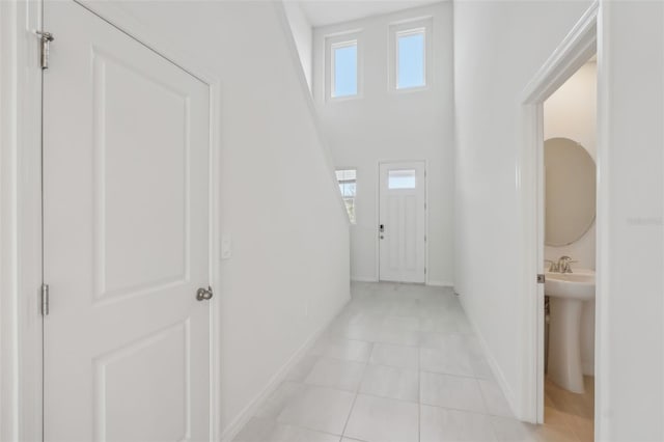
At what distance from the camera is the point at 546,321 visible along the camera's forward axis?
2.31 metres

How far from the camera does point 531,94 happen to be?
1.66m

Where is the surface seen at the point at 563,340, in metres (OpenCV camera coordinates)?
(1.67, 0.87, 2.11)

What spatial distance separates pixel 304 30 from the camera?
5660 mm

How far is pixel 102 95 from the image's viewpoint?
3.16 ft

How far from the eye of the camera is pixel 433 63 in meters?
5.38

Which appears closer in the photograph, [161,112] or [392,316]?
[161,112]

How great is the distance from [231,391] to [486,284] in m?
2.24

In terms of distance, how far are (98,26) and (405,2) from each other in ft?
19.2

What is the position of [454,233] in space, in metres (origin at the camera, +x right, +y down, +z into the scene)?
(2.09, 0.22, 4.98)

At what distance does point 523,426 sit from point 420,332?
1.40 m

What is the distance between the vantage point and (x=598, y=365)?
1020 mm

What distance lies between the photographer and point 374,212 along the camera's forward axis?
18.3 feet

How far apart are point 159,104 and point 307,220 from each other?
1719 mm

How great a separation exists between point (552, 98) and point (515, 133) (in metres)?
1.08

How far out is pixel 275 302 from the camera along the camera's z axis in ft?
7.04

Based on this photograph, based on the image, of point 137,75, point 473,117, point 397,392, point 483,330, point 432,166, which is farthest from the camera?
point 432,166

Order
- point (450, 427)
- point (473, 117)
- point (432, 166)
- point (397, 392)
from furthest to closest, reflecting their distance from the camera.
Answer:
point (432, 166) > point (473, 117) > point (397, 392) > point (450, 427)

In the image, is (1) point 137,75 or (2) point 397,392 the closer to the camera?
(1) point 137,75

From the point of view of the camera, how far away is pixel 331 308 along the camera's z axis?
11.3 ft

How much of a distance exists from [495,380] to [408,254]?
10.8 feet

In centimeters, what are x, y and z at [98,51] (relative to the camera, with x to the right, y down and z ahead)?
(-76, -55, 94)

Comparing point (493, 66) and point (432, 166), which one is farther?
point (432, 166)
